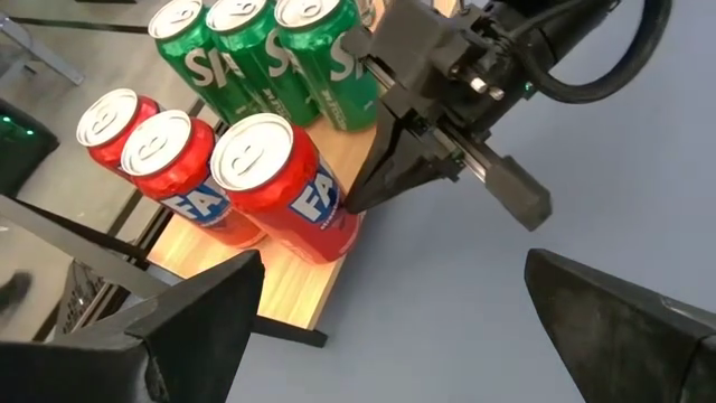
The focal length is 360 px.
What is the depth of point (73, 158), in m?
1.868
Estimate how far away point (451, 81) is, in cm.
17.1
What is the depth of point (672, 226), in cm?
28.2
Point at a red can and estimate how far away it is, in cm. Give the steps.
Location: (123, 108)
Edges: (98, 162), (131, 91)
Span in the image = sqrt((131 - 98)**2 + (162 - 91)**2) = 78 px
Real span ~ 6.0 cm
Depth = focal length * real span / span in the image = 360 * 6.0 / 78 = 27.7 cm
